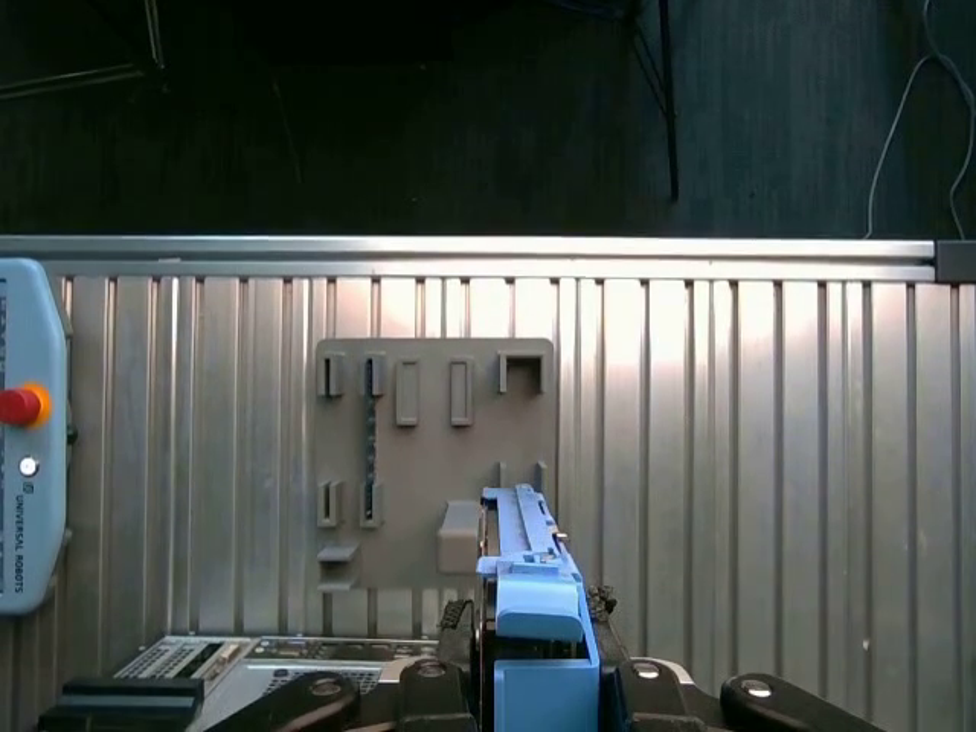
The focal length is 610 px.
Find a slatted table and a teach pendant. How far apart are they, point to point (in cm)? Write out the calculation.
Slatted table: at (763, 459), depth: about 53.1 cm
Teach pendant: at (23, 488), depth: about 48.9 cm
Offset across the image: about 62.4 cm
Depth offset = 53.1 - 48.9 = 4.2 cm
Distance = sqrt(offset across the image^2 + depth offset^2) = sqrt(62.4^2 + 4.2^2) = 62.5 cm
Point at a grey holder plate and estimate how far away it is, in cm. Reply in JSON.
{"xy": [435, 397], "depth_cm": 52.0}
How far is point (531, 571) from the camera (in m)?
0.14
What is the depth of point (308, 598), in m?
0.53
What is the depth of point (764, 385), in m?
0.53
